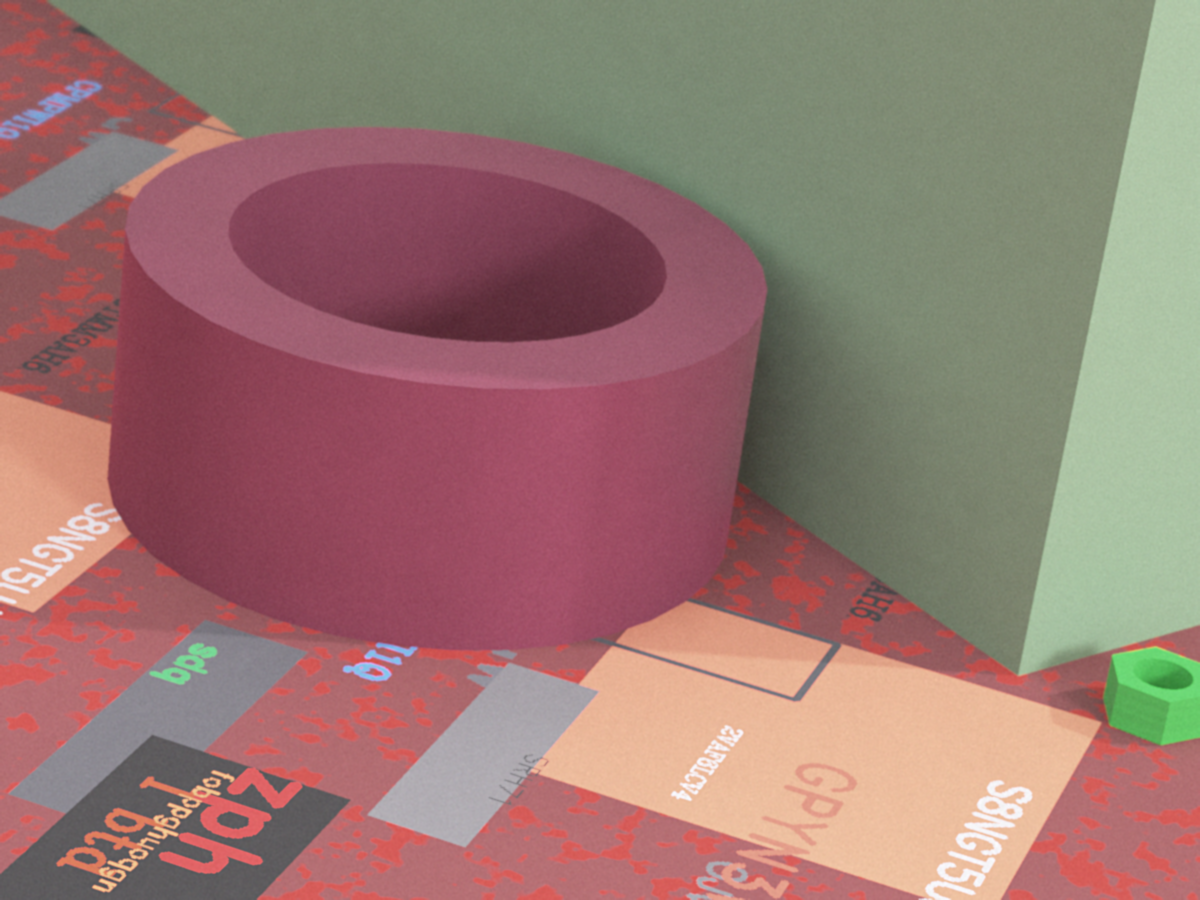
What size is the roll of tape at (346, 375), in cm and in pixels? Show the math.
Physical size ≈ 10.8 cm
Edge pixels: (117, 339), (742, 439)
Apparent size = sqrt((742 - 117)^2 + (439 - 339)^2) = 633 px
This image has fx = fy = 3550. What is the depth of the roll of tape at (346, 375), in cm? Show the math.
Depth = focal length * physical size / apparent size = 3550 * 10.8 / 633 = 60.6 cm
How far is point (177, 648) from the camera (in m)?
0.574
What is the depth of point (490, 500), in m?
0.574
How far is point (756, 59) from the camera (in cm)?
62.9
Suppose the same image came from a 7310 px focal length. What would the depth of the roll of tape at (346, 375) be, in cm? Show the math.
Depth = focal length * physical size / apparent size = 7310 * 10.8 / 633 = 124.7 cm
